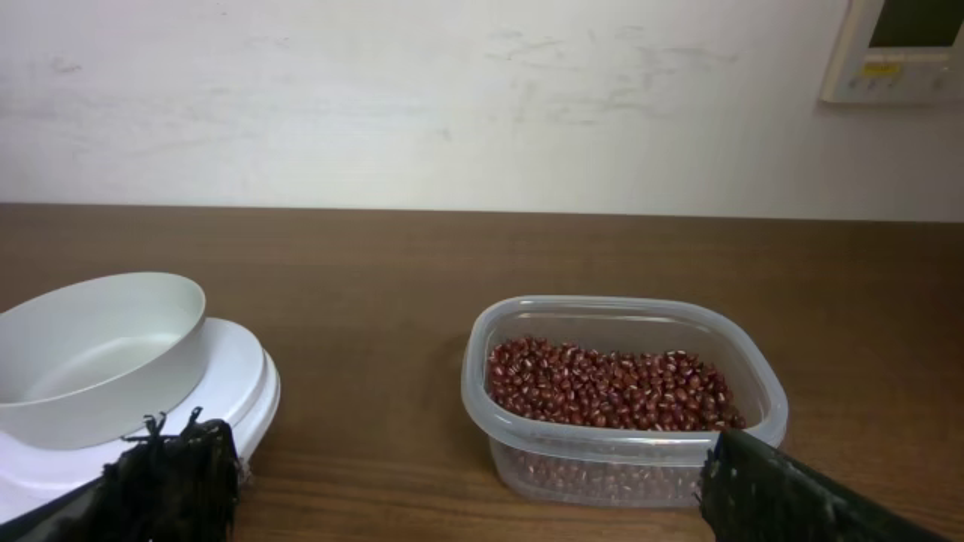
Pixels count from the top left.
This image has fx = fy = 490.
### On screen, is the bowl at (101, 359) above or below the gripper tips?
The bowl at (101, 359) appears above the gripper tips in the camera image.

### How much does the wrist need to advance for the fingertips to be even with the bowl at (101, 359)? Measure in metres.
Approximately 0.188 metres.

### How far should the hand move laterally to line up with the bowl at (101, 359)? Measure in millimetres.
It comes to 245 millimetres to the left.

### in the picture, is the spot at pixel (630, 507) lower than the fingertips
Yes.

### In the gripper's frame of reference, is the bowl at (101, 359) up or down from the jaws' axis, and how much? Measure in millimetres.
It's 112 millimetres down in the gripper's frame.

